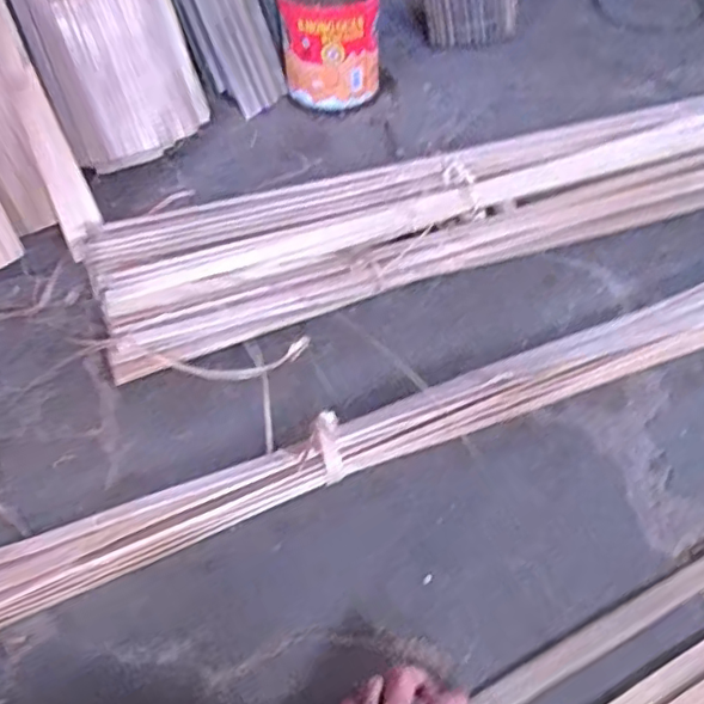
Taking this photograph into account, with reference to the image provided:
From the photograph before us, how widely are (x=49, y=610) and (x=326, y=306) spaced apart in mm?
399

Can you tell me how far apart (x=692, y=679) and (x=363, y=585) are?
10.82 inches

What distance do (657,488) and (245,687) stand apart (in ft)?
1.376

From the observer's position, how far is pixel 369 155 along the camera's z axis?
1038 millimetres

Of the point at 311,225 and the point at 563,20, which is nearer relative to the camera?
the point at 311,225

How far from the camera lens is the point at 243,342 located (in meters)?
0.774

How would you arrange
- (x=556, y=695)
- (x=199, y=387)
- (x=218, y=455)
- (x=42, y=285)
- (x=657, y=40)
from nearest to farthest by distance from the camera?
(x=556, y=695) < (x=218, y=455) < (x=199, y=387) < (x=42, y=285) < (x=657, y=40)

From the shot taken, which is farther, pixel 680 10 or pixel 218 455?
pixel 680 10

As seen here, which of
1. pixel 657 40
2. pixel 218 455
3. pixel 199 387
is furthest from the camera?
pixel 657 40

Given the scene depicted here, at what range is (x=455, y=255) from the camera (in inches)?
31.56

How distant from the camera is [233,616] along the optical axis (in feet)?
1.940

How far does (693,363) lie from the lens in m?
0.746

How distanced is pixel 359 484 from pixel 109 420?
27.7 cm

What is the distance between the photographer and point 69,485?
68.1cm

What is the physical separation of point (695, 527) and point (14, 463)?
66.4cm

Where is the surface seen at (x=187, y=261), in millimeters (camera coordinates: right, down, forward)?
(-184, -102, 792)

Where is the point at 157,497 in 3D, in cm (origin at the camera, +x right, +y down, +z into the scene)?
(-17.4, 13.1, 62.7)

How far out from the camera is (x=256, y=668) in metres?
0.564

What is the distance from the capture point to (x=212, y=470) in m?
0.661

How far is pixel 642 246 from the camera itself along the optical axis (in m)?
0.868

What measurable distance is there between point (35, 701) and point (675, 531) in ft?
1.850

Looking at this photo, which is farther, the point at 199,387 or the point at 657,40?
the point at 657,40

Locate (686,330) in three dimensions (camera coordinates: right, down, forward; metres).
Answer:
(0.369, -0.024, 0.746)
